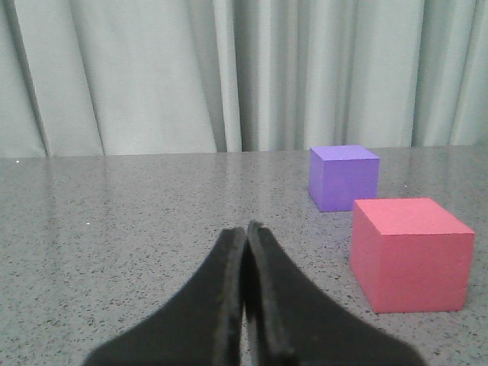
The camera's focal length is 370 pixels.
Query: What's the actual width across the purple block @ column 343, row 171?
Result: approx. 7.6 centimeters
